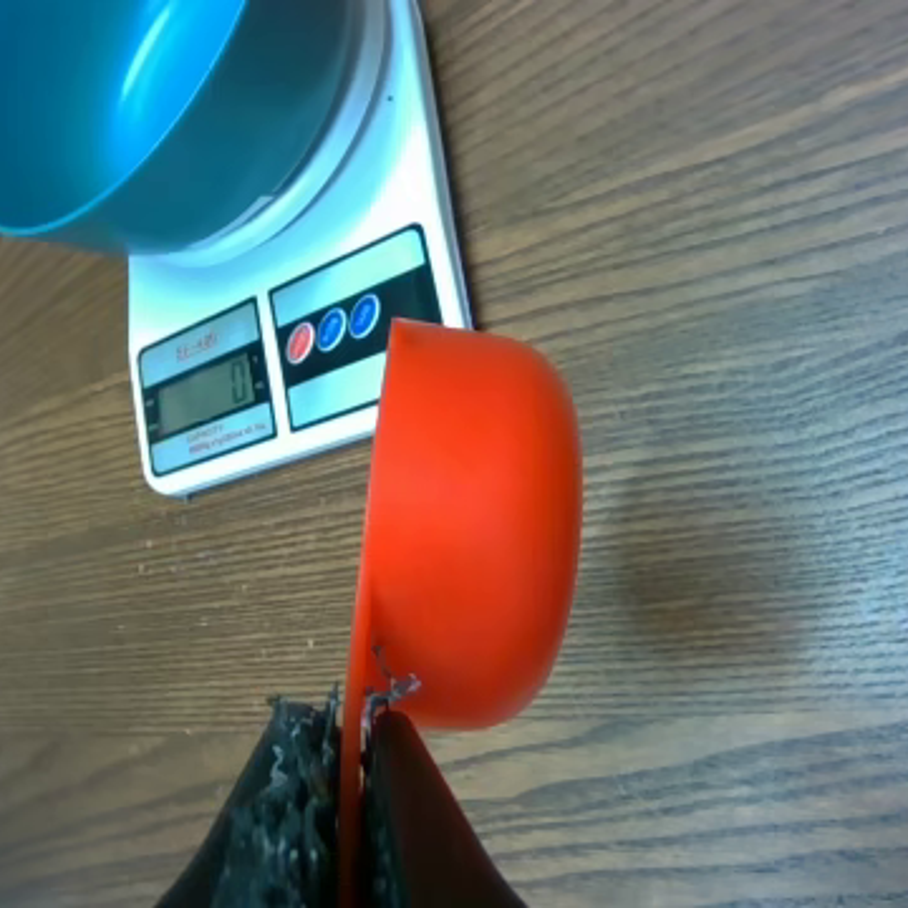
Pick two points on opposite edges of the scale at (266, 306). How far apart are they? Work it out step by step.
Real size ≈ 17.3 cm
Edge pixels: (144, 467), (439, 135)
Size in the image = √((439 - 144)² + (467 - 135)²) = 444 px
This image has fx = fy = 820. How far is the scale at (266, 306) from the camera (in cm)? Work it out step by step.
Depth = focal length · real size / size in the image = 820 · 17.3 / 444 = 32.0 cm
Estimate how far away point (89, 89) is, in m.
0.344
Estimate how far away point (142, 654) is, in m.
0.342
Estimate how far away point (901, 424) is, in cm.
20.2
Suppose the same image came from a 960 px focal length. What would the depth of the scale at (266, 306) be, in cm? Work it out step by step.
Depth = focal length · real size / size in the image = 960 · 17.3 / 444 = 37.4 cm
